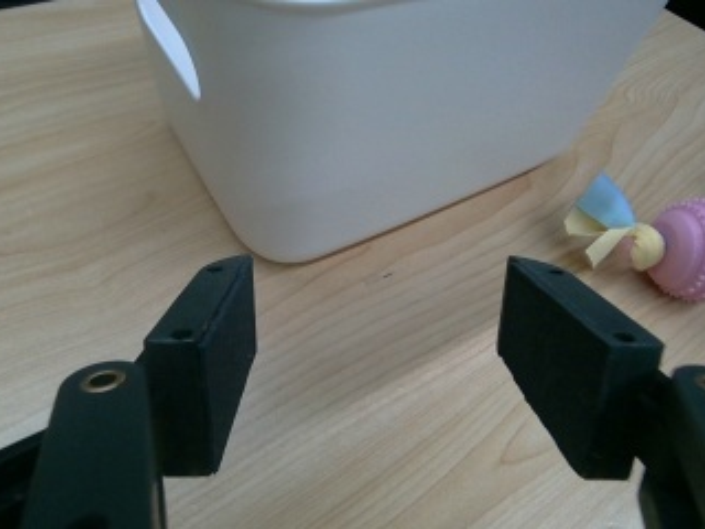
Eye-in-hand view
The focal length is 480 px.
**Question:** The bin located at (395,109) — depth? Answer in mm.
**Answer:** 188

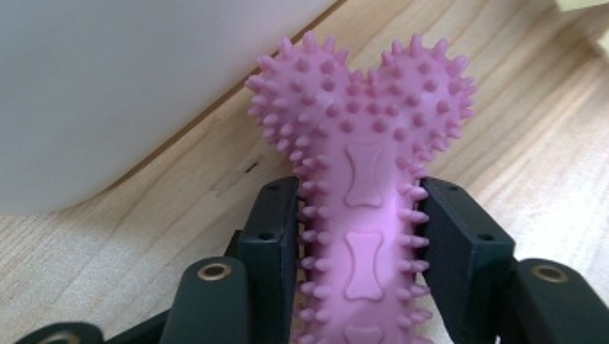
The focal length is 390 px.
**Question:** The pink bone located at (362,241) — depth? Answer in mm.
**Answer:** 72

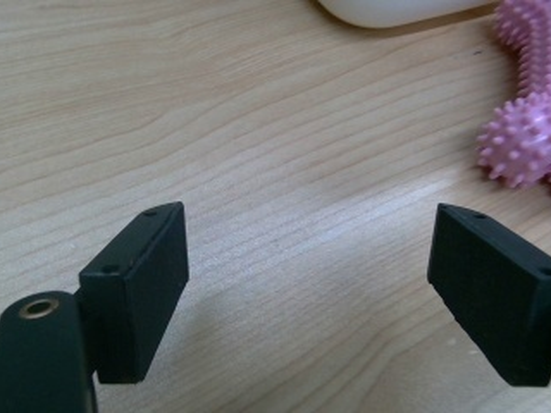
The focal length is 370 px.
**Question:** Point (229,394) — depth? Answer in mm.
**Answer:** 102

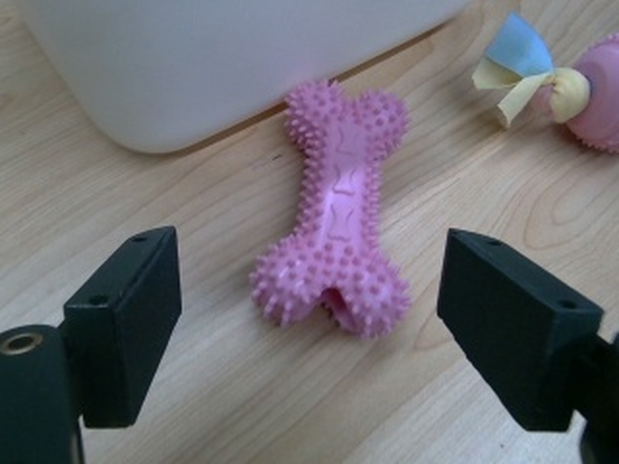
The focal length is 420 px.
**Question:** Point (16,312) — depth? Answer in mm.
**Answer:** 153

